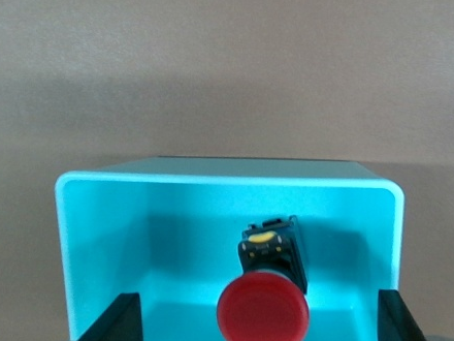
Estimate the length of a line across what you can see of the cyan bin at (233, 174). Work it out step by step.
Actual size ≈ 14.7 cm
Opposite edges: (64, 274), (397, 274)
Apparent size = 397 - 64 = 333 px
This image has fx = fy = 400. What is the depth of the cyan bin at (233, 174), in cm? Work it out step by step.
Depth = focal length * actual size / apparent size = 400 * 14.7 / 333 = 17.7 cm
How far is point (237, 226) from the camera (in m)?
0.24
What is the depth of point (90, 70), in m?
0.23
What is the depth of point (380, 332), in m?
0.14
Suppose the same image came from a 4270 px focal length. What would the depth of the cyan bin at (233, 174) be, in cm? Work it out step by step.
Depth = focal length * actual size / apparent size = 4270 * 14.7 / 333 = 188.5 cm
